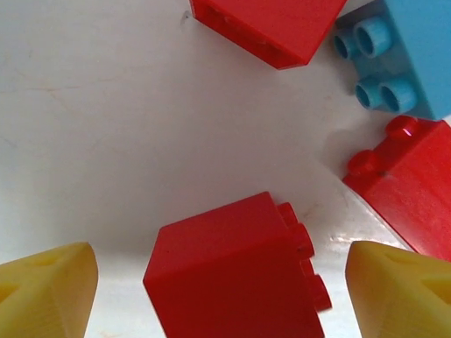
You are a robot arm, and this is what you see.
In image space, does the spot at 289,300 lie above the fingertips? No.
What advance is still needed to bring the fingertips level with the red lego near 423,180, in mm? Still 13 millimeters.
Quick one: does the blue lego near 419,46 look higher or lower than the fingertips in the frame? In the frame, the blue lego near 419,46 appears higher than the fingertips.
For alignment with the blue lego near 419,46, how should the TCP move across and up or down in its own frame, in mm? The gripper should go 44 millimeters to the right and 56 millimeters up.
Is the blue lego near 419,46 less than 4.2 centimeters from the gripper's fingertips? No.
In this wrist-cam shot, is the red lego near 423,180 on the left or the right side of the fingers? right
